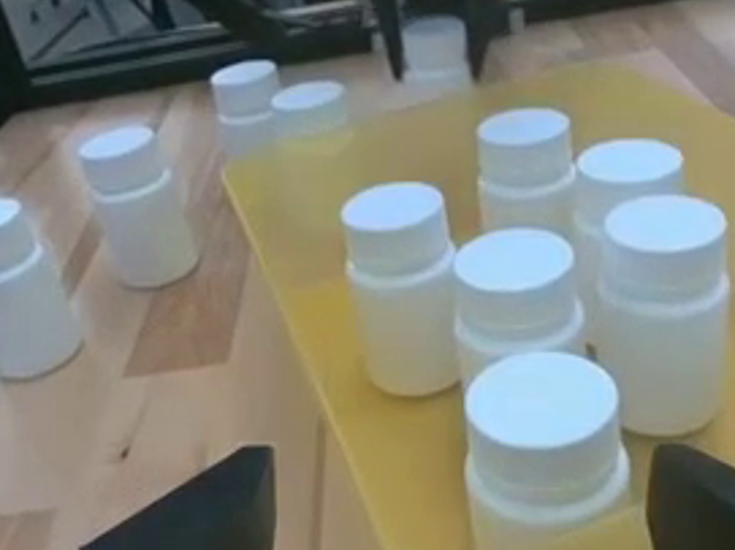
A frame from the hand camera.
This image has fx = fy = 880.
> After a quarter turn to the right, which edge would the bottle seen at 663,264 be closer to, the top or bottom?
bottom
> If the arm is centered on the bottle seen at 663,264 and needs to be centered on the cap seen at 391,215, does it move left or right in the camera view?
left
